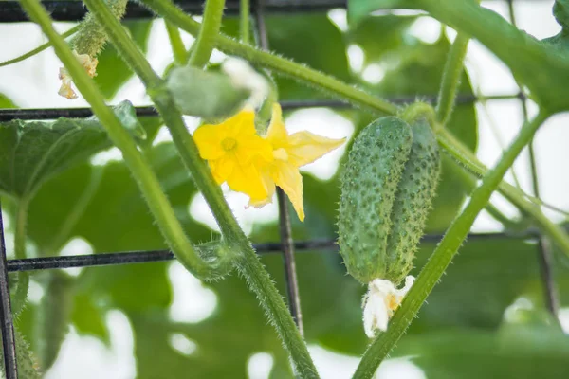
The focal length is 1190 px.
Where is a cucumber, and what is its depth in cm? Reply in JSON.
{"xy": [387, 198], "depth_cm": 53.2}
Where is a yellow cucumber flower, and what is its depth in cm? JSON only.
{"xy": [290, 160], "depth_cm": 55.8}
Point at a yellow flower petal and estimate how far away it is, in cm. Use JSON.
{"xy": [290, 185], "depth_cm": 55.8}
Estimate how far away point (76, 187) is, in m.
0.765
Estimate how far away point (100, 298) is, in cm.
78.1
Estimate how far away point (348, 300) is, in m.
0.788
